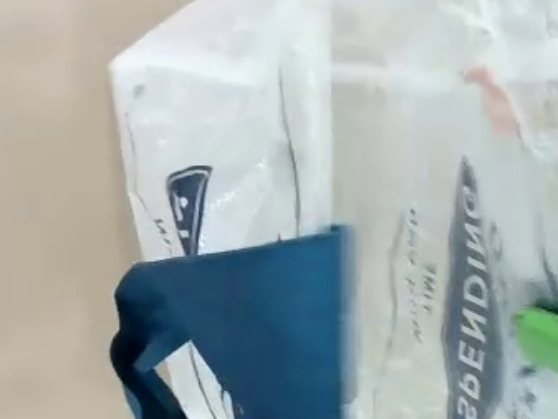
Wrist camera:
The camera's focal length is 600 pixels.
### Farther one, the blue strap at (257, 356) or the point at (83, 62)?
the point at (83, 62)

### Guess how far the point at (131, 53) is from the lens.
321 mm

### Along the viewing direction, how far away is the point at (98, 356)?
355 mm

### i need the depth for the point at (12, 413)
343 mm

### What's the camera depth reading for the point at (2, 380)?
339 mm

